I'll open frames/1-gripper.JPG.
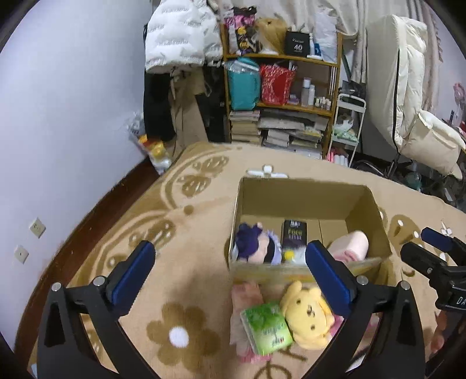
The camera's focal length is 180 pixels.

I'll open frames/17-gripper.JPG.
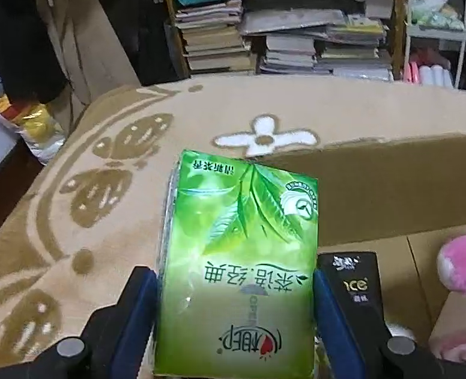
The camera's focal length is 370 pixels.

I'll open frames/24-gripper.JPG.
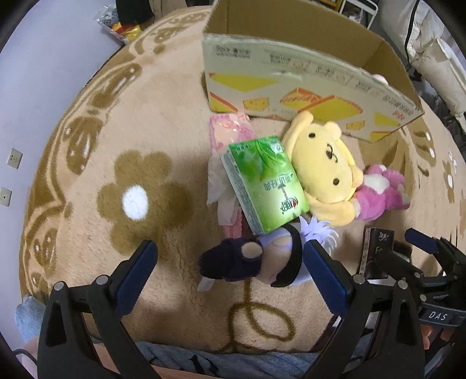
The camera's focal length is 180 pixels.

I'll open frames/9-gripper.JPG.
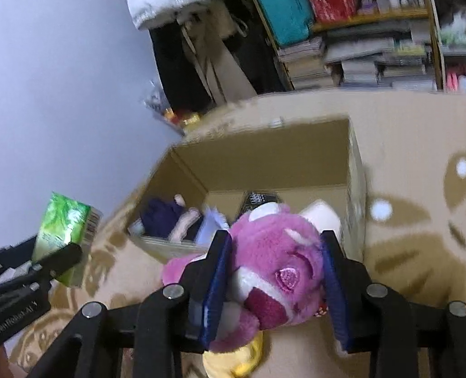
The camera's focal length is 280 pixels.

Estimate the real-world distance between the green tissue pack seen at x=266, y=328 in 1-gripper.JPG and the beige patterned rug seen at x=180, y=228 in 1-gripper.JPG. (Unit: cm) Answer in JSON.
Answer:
{"value_cm": 25.4}
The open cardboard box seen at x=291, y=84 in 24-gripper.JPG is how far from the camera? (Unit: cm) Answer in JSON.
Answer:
{"value_cm": 13.2}
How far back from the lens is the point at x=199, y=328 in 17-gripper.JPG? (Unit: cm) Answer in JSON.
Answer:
{"value_cm": 10.1}
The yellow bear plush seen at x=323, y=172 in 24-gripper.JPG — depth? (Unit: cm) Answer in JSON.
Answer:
{"value_cm": 14.1}
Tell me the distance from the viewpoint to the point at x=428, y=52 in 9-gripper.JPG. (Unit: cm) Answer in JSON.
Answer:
{"value_cm": 77.6}
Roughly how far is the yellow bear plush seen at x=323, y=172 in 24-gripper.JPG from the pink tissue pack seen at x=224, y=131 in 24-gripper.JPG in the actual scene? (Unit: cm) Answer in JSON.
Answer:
{"value_cm": 10.0}
